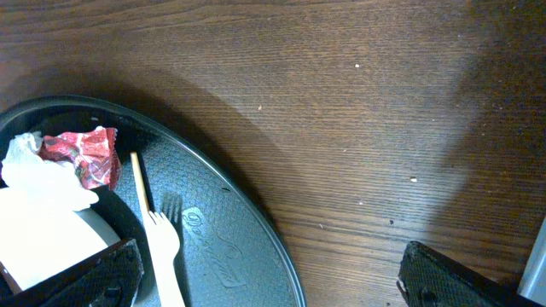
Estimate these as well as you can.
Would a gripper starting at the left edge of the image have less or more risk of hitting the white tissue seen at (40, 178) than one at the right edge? More.
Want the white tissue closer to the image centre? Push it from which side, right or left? Left.
